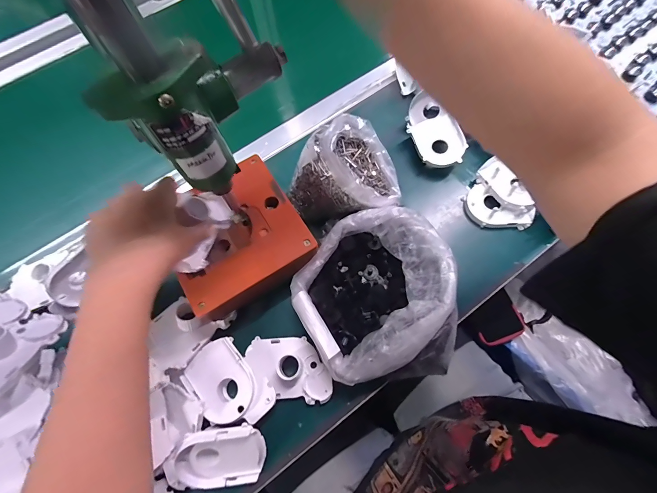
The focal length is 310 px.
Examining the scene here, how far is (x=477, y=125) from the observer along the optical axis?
0.212 m

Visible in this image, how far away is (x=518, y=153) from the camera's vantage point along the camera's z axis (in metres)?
0.207

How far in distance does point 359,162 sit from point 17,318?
42.6 cm

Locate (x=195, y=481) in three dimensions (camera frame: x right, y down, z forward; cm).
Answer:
(-13.7, 24.2, 31.9)

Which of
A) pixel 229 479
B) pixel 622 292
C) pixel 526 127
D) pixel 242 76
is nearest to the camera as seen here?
pixel 622 292

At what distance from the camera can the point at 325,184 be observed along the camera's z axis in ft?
1.227

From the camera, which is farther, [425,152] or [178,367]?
[425,152]

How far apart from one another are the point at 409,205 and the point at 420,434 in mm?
292

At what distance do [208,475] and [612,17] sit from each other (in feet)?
2.866

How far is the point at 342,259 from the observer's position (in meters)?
0.396

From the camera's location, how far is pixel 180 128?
0.201 meters

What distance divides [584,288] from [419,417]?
0.374 m

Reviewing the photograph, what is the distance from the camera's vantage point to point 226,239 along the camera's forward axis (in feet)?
1.275

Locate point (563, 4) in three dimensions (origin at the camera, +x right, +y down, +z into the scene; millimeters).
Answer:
(409, -422, 541)

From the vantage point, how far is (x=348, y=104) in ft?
1.651

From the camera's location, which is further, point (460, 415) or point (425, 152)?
point (425, 152)

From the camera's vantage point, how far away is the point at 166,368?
1.084 feet

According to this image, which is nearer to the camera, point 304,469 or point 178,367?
point 178,367

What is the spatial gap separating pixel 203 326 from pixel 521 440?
0.328 m

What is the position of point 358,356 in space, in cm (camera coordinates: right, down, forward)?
(3.1, 11.4, 32.4)

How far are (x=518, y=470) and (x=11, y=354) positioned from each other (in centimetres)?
45.1

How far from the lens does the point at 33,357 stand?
0.307 m

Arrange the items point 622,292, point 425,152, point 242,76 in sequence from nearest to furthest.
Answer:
point 622,292 < point 242,76 < point 425,152
